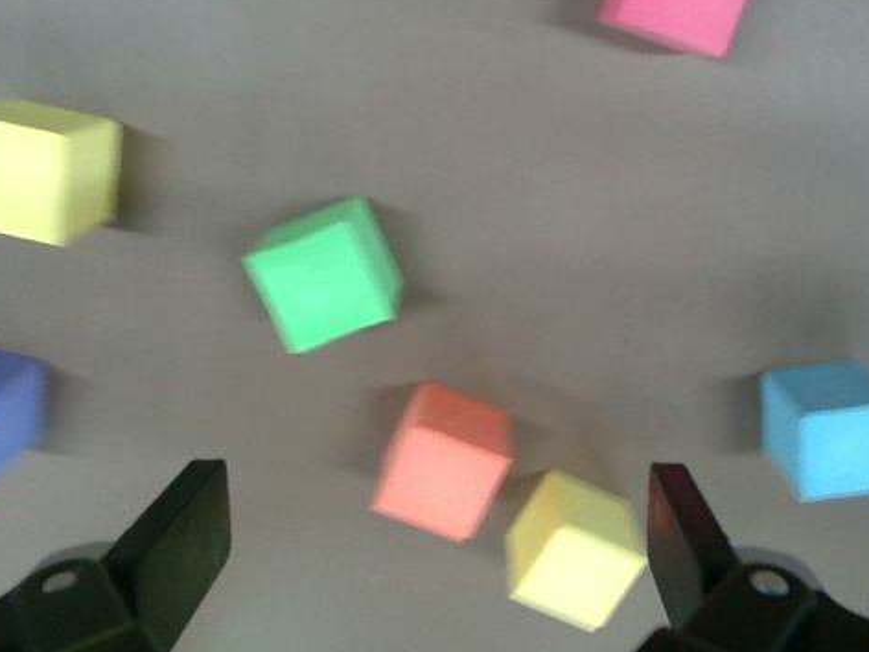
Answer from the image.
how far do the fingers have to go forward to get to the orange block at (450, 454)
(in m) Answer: 0.251m.
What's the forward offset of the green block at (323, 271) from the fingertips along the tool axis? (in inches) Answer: 9.0in.
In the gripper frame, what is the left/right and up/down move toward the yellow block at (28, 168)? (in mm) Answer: 229mm to the left, 77mm up.
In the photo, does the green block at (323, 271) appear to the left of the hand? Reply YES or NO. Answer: YES.
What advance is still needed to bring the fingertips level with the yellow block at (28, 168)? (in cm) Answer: 21.5cm.
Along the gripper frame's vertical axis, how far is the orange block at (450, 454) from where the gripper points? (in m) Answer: 0.091m down.
